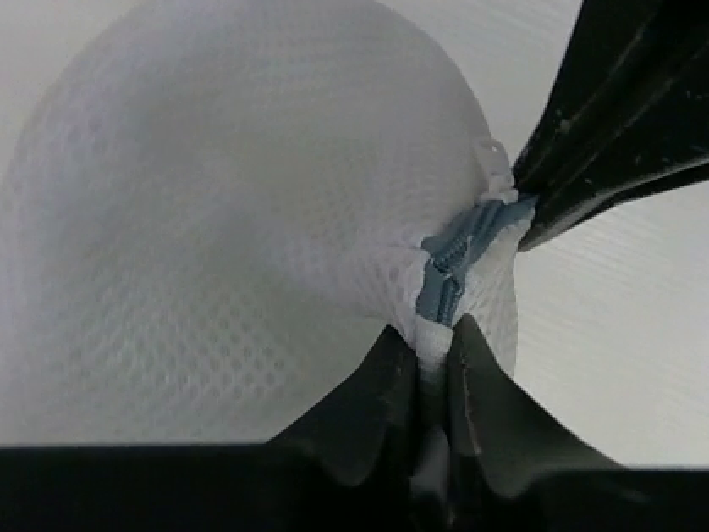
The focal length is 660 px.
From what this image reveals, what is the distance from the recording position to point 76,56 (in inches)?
10.80

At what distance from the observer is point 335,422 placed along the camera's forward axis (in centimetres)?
8.8

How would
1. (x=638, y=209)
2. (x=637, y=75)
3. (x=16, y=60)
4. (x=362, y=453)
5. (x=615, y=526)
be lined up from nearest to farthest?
(x=615, y=526)
(x=362, y=453)
(x=637, y=75)
(x=16, y=60)
(x=638, y=209)

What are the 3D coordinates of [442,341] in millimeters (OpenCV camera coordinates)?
(17, 14, 123)

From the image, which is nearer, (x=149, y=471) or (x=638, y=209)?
(x=149, y=471)

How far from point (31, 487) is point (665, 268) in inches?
11.95

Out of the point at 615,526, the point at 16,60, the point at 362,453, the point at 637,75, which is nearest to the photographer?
the point at 615,526

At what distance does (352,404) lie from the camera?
94 millimetres

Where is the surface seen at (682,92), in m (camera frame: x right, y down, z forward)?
(0.054, -0.029, 0.104)

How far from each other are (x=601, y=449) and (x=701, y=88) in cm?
22.2

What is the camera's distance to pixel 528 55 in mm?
293

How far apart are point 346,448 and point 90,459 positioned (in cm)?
4.4

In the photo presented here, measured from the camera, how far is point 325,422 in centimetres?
8.8

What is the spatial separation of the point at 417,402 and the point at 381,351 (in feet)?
0.085

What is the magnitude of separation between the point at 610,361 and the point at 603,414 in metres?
0.023

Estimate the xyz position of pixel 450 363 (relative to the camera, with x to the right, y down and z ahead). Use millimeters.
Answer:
(17, 17, 113)

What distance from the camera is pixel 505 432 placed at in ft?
0.267

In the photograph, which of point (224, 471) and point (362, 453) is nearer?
point (224, 471)

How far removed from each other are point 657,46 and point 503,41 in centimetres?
19.8

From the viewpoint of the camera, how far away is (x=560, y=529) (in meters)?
0.031

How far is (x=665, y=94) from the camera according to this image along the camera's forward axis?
0.107 m

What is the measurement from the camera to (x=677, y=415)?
289 mm

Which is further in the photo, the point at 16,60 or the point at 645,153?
the point at 16,60
